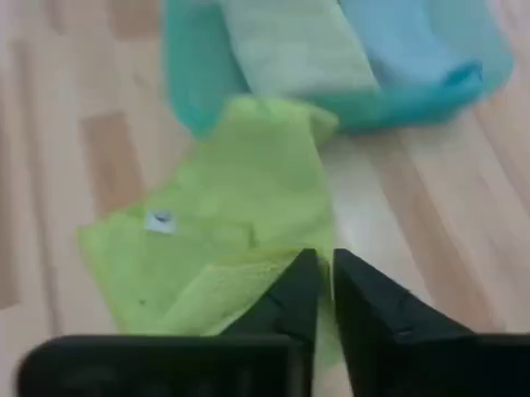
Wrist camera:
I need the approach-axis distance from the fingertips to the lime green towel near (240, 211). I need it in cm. Estimated 15.2cm.
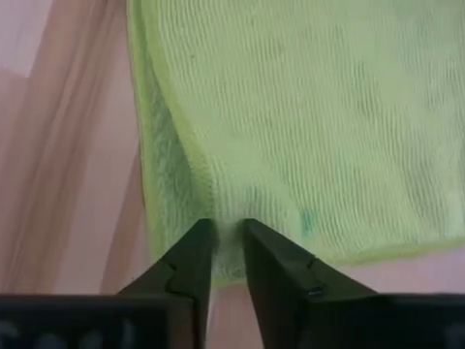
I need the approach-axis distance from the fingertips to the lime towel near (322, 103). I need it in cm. Estimated 3.9cm.
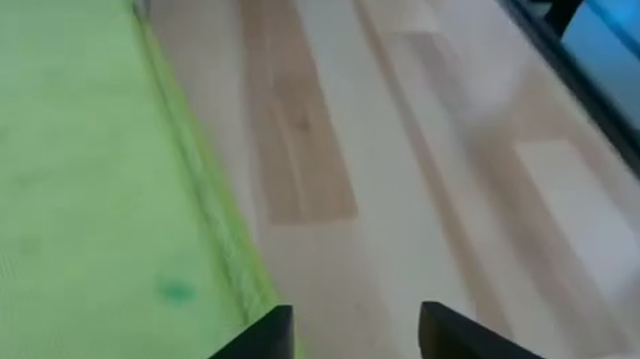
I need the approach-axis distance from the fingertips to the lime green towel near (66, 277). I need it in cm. Estimated 5.2cm.
